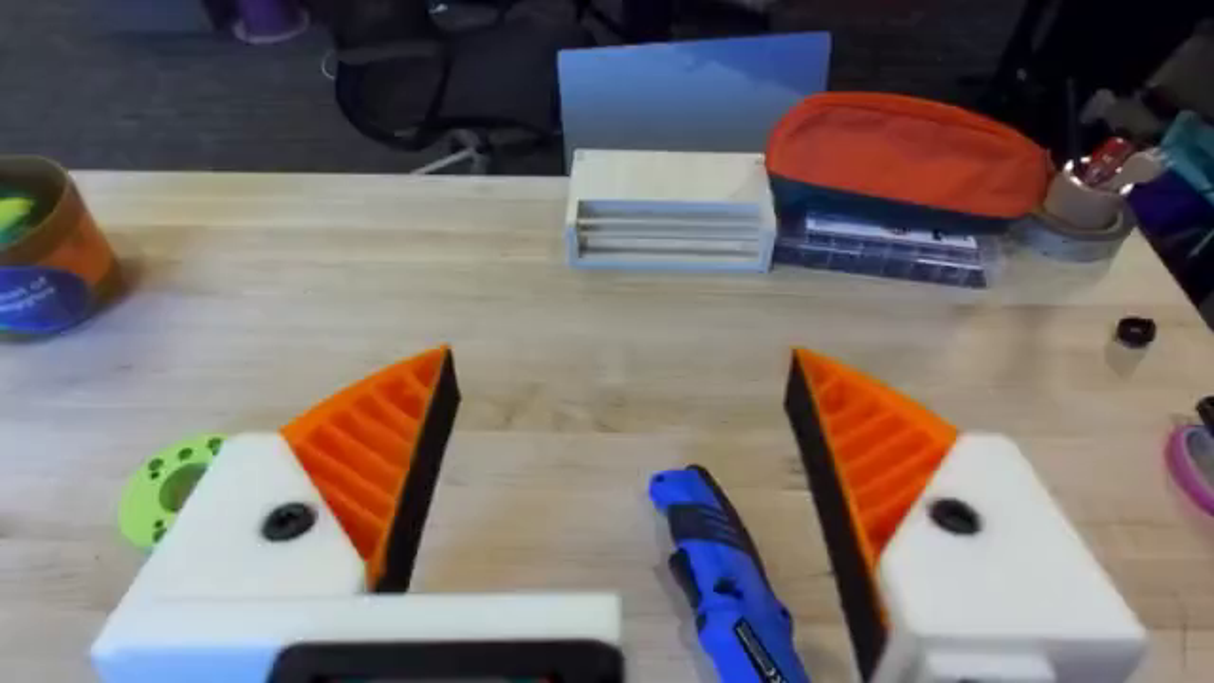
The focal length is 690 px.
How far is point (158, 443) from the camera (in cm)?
51.5
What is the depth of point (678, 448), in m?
0.51
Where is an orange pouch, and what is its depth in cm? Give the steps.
Location: (907, 154)
Edges: (766, 151), (1050, 173)
Span in pixels = sqrt((1050 - 766)**2 + (173 - 151)**2) = 285 px
Actual span ~ 23.4 cm
Distance from the camera = focal length * actual span / span in pixels = 690 * 23.4 / 285 = 56.7 cm
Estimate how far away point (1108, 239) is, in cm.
62.9
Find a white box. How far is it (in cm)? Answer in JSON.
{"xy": [668, 209], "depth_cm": 61.9}
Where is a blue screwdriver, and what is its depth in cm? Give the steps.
Location: (721, 589)
Edges: (685, 596), (763, 565)
Span in pixels = sqrt((763 - 685)**2 + (596 - 565)**2) = 84 px
Actual span ~ 5.0 cm
Distance from the camera = focal length * actual span / span in pixels = 690 * 5.0 / 84 = 41.1 cm
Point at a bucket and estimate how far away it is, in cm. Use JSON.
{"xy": [46, 247], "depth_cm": 53.4}
